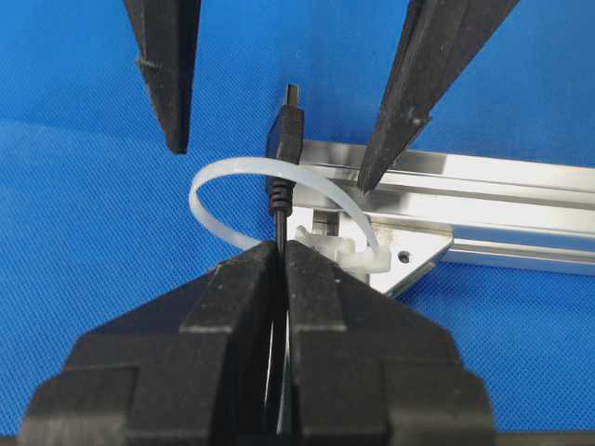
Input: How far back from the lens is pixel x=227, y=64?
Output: That's 27.2 cm.
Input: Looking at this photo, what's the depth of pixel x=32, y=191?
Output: Approximately 22.9 cm.
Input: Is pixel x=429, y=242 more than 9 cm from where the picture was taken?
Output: Yes
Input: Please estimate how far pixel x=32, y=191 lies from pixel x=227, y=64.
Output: Looks like 10.1 cm.
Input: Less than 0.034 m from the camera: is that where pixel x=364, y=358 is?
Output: No
